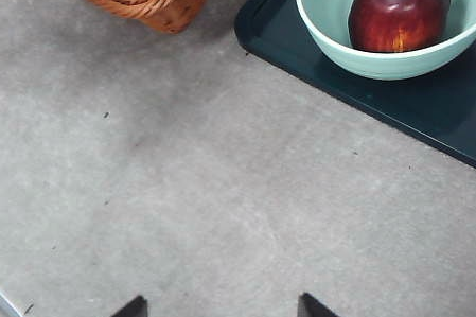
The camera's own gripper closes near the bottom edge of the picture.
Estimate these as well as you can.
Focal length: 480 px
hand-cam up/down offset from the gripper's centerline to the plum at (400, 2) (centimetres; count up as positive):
7.6
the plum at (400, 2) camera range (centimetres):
27.4
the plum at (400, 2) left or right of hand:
right
